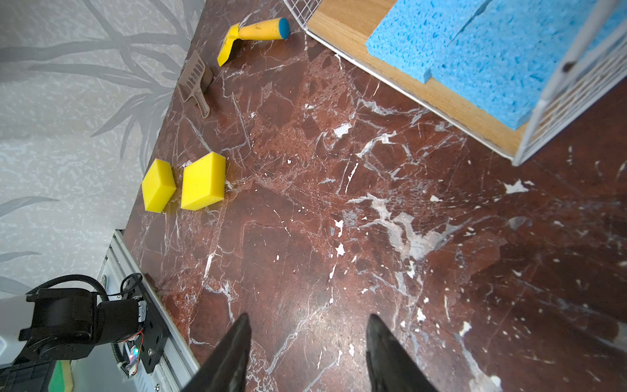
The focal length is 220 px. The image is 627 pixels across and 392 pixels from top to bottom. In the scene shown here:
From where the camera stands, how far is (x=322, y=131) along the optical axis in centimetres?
26.9

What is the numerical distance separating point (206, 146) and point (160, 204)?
0.158 meters

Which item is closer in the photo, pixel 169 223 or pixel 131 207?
pixel 169 223

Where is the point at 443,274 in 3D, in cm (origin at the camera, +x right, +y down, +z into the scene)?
(10.7, 5.6, 17.0)

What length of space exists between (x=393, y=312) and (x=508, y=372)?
0.073 metres

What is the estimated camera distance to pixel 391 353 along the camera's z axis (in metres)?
0.070

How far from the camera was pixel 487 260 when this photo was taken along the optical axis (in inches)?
6.19

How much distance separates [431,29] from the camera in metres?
0.187

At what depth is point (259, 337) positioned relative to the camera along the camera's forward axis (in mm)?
257

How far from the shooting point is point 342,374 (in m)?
0.196

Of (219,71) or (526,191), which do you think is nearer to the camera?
(526,191)

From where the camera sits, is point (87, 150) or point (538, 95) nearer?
point (538, 95)

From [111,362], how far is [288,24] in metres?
0.691

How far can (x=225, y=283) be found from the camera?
12.24 inches

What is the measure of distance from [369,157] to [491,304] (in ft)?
0.475

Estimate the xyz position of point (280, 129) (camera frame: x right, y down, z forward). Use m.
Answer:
(-0.035, -0.090, 0.313)

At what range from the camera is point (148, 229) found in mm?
497
